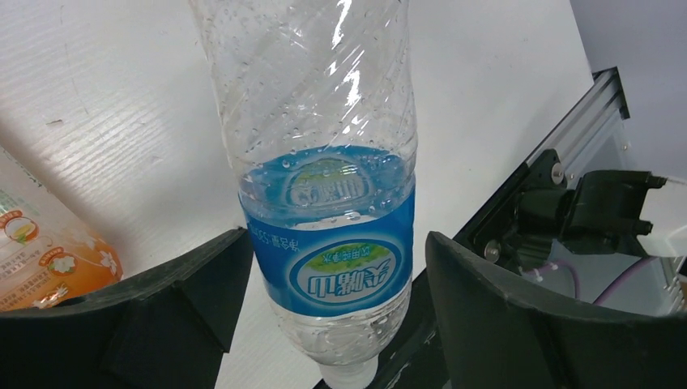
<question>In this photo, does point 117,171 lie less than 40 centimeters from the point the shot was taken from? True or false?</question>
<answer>true</answer>
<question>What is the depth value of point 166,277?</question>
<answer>9.0 centimeters</answer>
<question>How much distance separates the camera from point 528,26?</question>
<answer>45.7 centimeters</answer>
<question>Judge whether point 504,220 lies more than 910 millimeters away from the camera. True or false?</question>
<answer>false</answer>
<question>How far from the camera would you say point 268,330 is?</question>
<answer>31.1 centimeters</answer>
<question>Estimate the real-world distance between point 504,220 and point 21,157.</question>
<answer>46.8 centimeters</answer>
